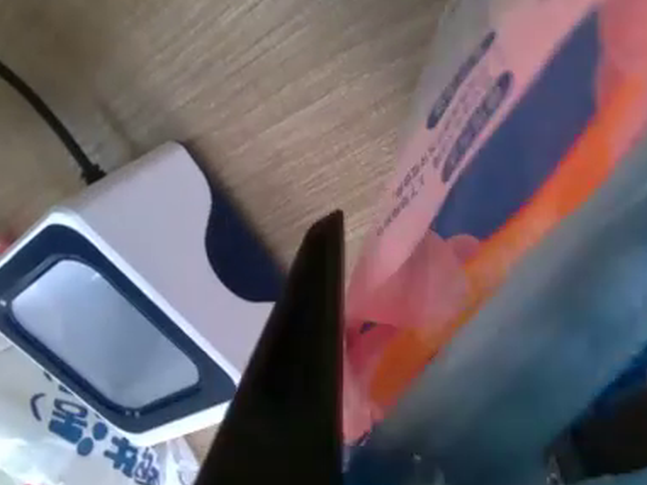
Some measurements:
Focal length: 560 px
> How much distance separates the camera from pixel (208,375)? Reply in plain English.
About 204 mm.
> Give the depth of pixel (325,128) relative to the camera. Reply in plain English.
Depth: 194 mm.
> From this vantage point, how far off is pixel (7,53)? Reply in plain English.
Roughly 250 mm.
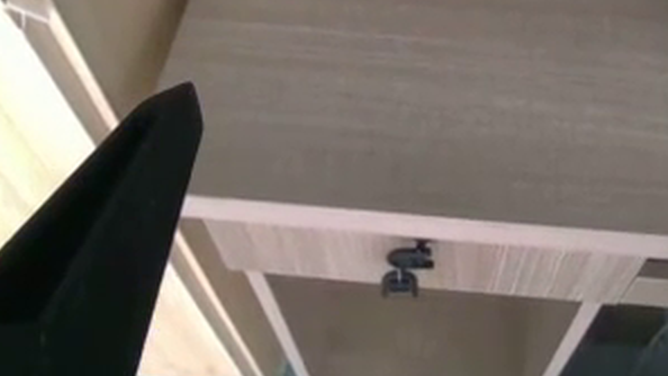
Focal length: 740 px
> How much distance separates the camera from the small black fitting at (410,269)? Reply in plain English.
About 451 mm.
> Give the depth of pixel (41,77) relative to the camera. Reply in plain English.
Depth: 408 mm.
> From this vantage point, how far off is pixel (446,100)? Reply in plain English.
Roughly 442 mm.
